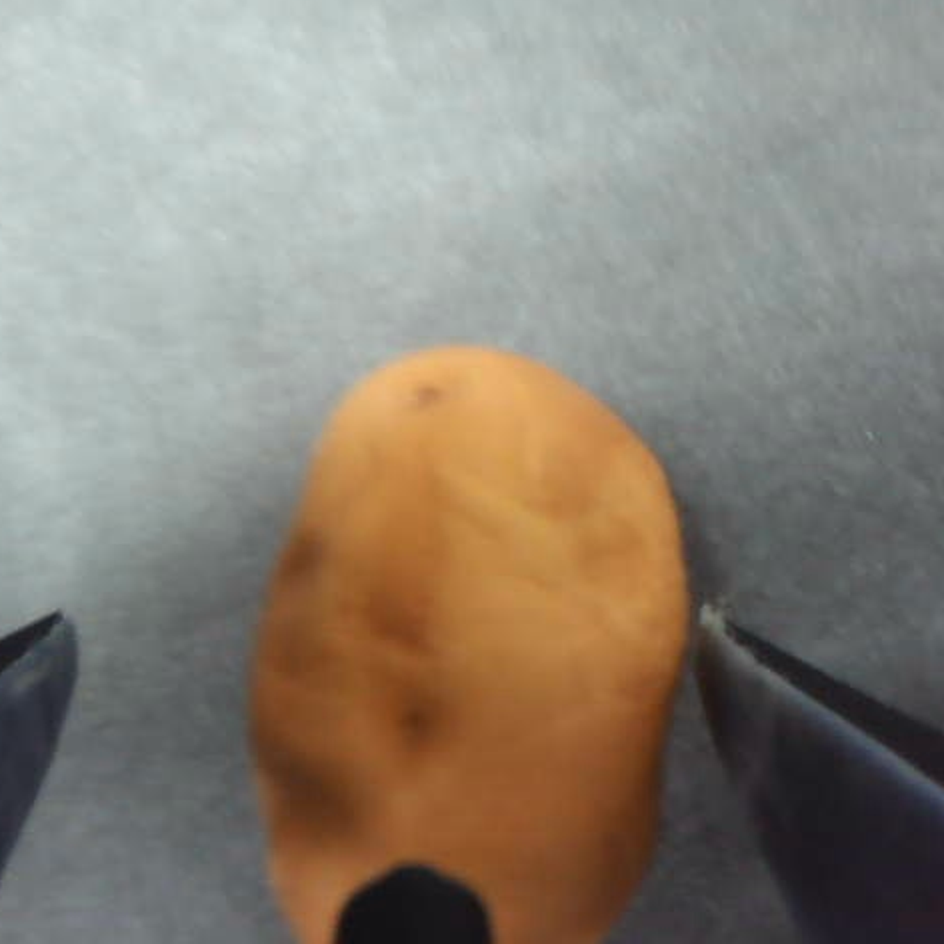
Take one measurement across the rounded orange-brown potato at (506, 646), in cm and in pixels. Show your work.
True size ≈ 5.4 cm
Edges: (259, 646), (683, 646)
Size in pixels = 683 − 259 = 424 px
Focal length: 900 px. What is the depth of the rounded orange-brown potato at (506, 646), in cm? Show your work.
Depth = focal length × true size / size in pixels = 900 × 5.4 / 424 = 11.5 cm
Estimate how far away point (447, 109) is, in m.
0.196
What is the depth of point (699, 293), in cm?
17.2
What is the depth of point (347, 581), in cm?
10.9
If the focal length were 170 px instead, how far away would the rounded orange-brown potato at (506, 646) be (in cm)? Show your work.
Depth = focal length × true size / size in pixels = 170 × 5.4 / 424 = 2.2 cm
